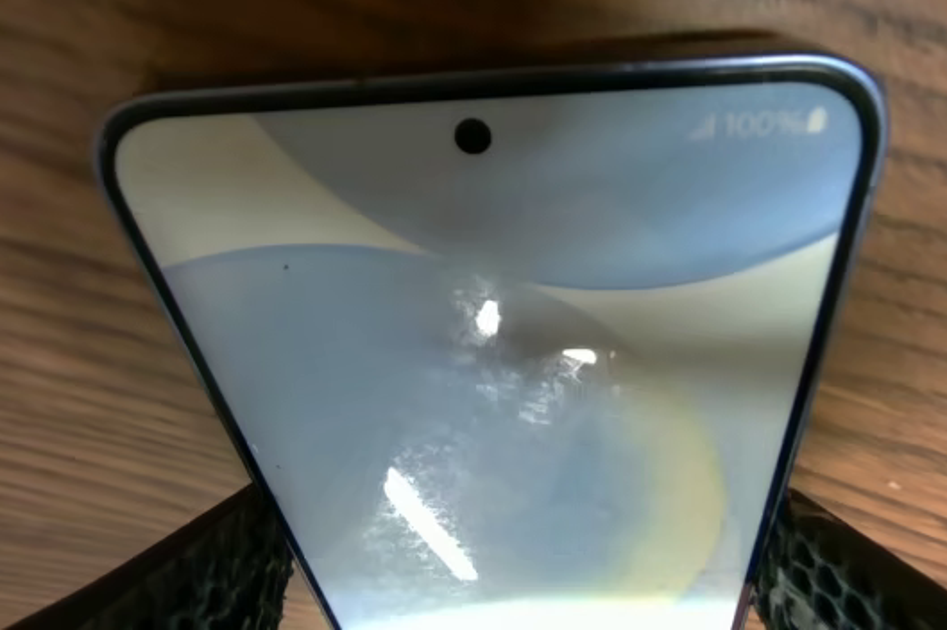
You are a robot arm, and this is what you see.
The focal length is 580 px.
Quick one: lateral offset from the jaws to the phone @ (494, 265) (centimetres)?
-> 0.3 centimeters left.
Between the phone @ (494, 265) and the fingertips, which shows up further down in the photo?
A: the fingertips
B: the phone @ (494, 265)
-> A: the fingertips
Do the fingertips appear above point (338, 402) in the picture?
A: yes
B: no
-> B: no
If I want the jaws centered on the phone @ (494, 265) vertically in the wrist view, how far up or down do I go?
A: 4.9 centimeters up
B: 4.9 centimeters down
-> A: 4.9 centimeters up
